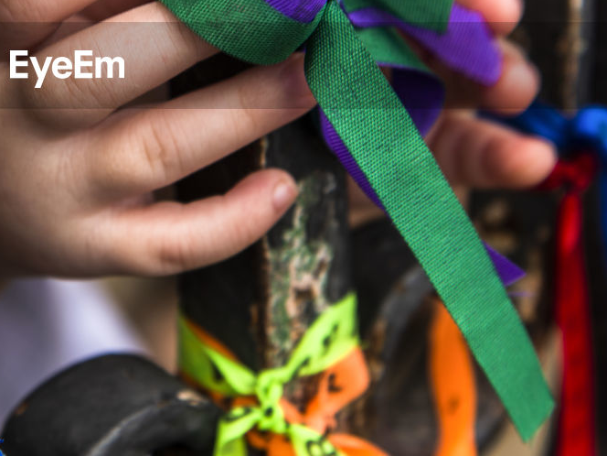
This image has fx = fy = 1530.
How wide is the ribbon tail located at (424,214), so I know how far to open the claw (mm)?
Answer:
Roughly 12 mm.
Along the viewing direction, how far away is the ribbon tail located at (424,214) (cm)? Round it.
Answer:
Looks like 29 cm.
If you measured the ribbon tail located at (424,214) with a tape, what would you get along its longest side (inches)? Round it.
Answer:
I'd put the ribbon tail located at (424,214) at 3 in.
